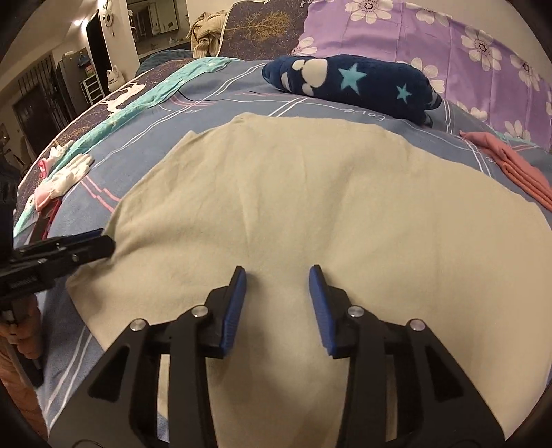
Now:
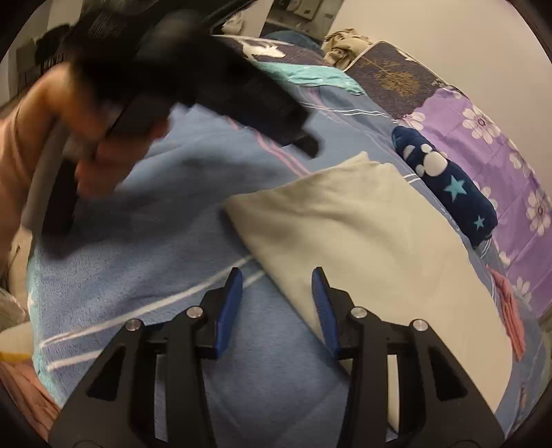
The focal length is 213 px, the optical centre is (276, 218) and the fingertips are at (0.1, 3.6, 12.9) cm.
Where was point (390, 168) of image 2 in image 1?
[245, 117]
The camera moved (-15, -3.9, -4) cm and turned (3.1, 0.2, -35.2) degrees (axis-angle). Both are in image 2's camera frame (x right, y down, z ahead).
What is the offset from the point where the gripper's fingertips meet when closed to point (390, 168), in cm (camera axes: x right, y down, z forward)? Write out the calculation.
In image 1: (245, 117)
Lens distortion: too large to triangulate
Depth by eye ≈ 28.4 cm
Right of the camera ≈ 17.3 cm
Down from the camera ≈ -7.7 cm
Offset = (right, down, depth) - fingertips = (17.3, -7.7, 28.4) - (0.1, 3.6, 12.9) = (17.2, -11.3, 15.5) cm
Would the fingertips close on that exact spot? no
